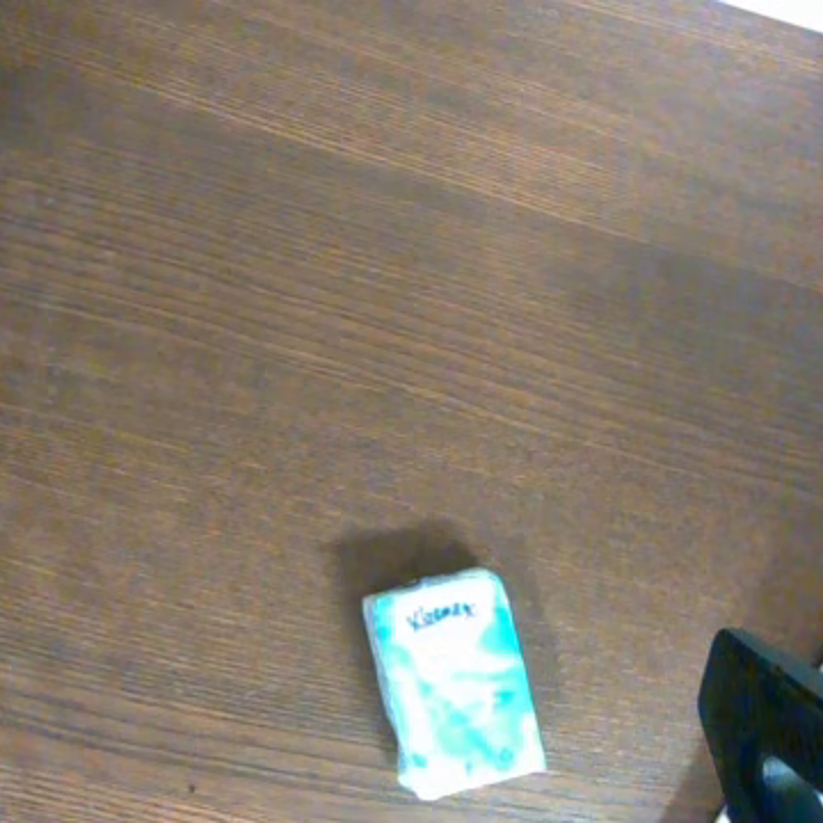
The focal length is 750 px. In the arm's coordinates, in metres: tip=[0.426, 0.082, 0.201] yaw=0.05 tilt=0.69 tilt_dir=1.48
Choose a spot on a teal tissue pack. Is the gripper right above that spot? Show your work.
Teal tissue pack: pixel (440, 625)
Where the gripper would land: (281, 611)
Gap right in the image ≈ 0.059 m
Gap up in the image ≈ -0.004 m
Image right, in the arm's axes = (cos(yaw), sin(yaw)) = (cos(0.05), sin(0.05)) = (0.999, 0.050)
Image up, in the arm's axes = (-sin(yaw), cos(yaw)) = (-0.050, 0.999)
Move = gap right · image right + gap up · image up = 0.059 · (0.999, 0.050) + (-0.004) · (-0.050, 0.999) = (0.059, -0.001) m
New position = tip + move = (0.426, 0.082) + (0.059, -0.001) = (0.485, 0.081) m
Length of the move = √(0.059² + (-0.001)²) = 0.059 m
Lined up (within 0.02 m)? 0.059 ≥ 0.02, so no
